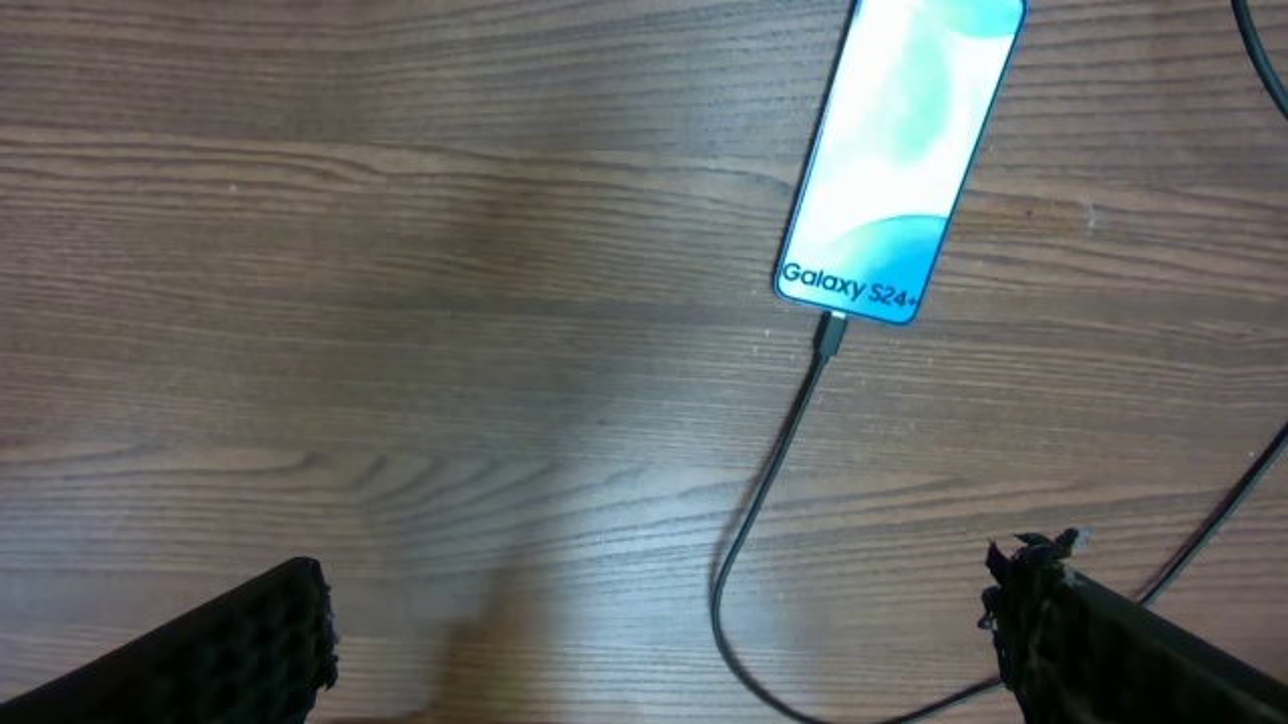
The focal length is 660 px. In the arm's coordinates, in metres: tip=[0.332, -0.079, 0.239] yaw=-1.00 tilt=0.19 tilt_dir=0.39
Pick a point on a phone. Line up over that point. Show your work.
Phone: pixel (928, 49)
Where the gripper would land: (628, 297)
Gap right in the image ≈ 0.135 m
Gap up in the image ≈ 0.116 m
Image right, in the arm's axes = (cos(yaw), sin(yaw)) = (cos(-1.00), sin(-1.00)) = (0.540, -0.841)
Image up, in the arm's axes = (-sin(yaw), cos(yaw)) = (0.841, 0.540)
Move = gap right × image right + gap up × image up = 0.135 × (0.540, -0.841) + 0.116 × (0.841, 0.540) = (0.170, -0.051) m
New position = tip + move = (0.332, -0.079) + (0.170, -0.051) = (0.502, -0.130) m
Distance to move = √(0.170² + (-0.051)²) = 0.177 m
Lined up before moving (within 0.02 m)? 0.177 ≥ 0.02, so no
